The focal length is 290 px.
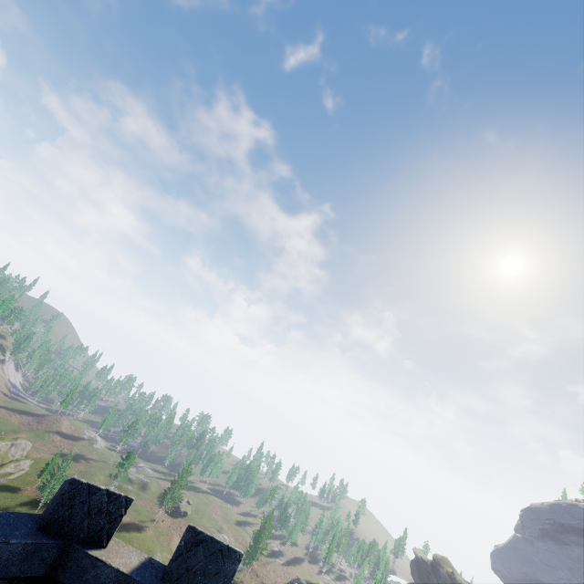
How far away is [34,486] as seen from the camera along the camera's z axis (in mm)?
59688

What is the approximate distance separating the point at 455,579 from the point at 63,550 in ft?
361

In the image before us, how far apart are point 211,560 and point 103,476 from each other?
98920 millimetres

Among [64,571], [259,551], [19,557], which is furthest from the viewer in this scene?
[259,551]

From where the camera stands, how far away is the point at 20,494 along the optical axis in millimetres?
55438

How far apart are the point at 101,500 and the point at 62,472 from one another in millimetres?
70280

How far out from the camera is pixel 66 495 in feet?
19.3

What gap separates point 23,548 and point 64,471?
2743 inches

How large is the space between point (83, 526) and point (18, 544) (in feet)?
3.36

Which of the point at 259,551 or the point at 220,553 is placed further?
the point at 259,551

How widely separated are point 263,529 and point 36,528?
276 feet

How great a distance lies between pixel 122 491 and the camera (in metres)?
76.7

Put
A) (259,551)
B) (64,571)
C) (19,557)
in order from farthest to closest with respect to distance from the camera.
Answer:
(259,551) > (64,571) > (19,557)

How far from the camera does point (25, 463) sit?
63094mm

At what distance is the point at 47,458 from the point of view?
72.6 m

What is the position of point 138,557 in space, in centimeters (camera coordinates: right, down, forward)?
(-332, 575, 631)

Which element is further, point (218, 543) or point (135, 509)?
point (135, 509)

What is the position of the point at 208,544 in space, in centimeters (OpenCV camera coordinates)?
(-180, 544, 630)

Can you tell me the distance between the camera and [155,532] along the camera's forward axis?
2653 inches

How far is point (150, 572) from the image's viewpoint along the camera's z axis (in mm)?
6070

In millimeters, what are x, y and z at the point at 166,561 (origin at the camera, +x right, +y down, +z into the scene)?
(-25553, 54916, 59469)

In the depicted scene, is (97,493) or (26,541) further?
(97,493)

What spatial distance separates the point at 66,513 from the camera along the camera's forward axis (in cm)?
585
